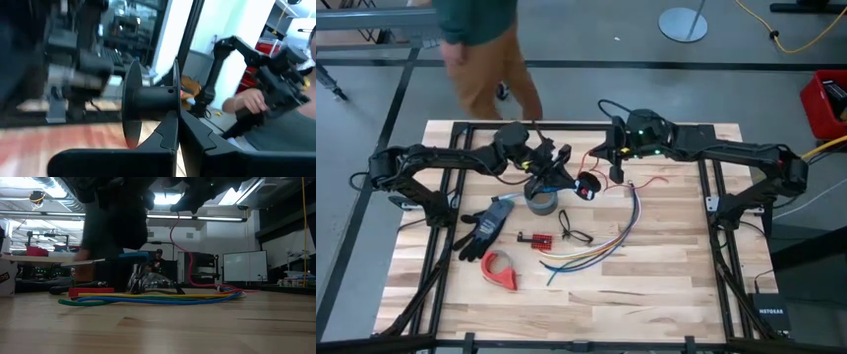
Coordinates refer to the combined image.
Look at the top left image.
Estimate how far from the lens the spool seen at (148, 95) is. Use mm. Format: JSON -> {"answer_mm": 121}
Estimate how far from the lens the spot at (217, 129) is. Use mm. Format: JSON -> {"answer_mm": 2568}
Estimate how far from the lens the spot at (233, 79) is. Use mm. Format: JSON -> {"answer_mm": 3189}
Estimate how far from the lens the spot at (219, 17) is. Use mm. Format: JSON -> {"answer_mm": 3151}
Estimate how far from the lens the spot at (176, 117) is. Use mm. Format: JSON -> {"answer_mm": 89}
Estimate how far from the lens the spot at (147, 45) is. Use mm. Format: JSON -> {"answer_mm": 3715}
